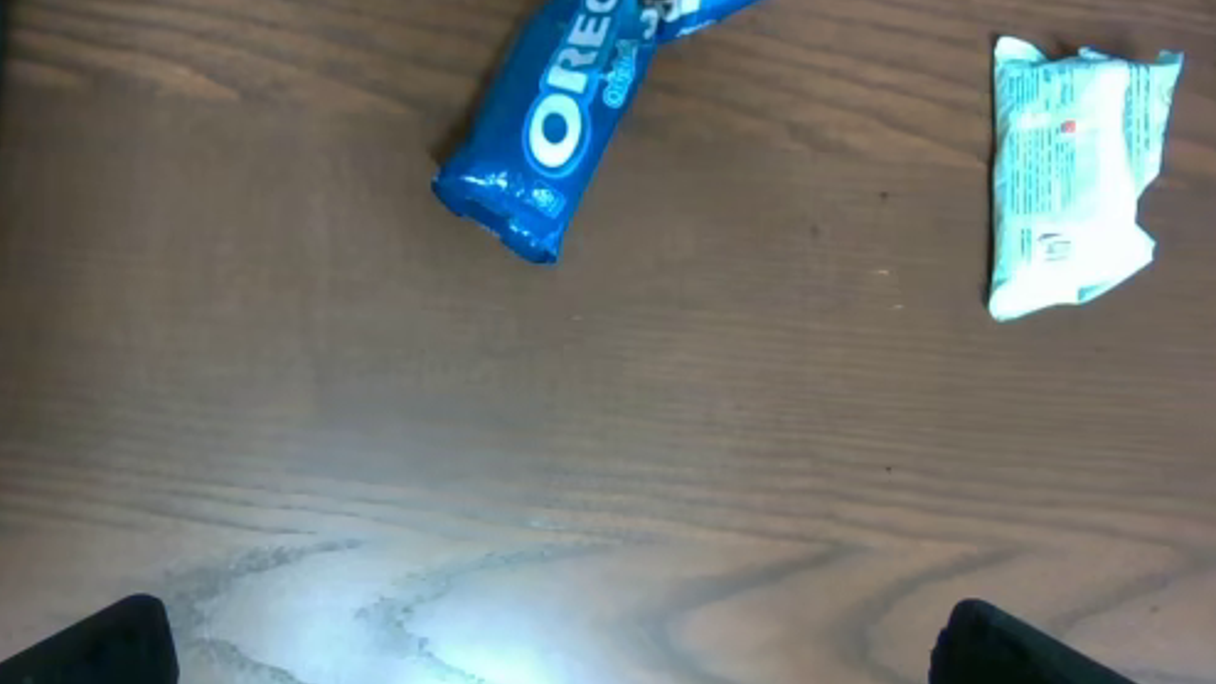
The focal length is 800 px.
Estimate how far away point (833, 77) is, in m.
0.371
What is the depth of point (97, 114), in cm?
32.7
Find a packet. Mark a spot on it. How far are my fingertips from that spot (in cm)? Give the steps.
Where the fingertips would meet: pixel (541, 644), depth ≈ 9.5 cm
Packet: pixel (1081, 104), depth ≈ 38.1 cm
Forward = object depth - fingertip depth = 38.1 - 9.5 = 28.6 cm
Right of the fingertips ≈ 25.7 cm
Down from the fingertips ≈ -15.7 cm
Straight-line distance = √(forward² + right² + down²) = √(28.6² + 25.7² + (-15.7)²) = 41.5 cm
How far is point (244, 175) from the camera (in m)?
0.335
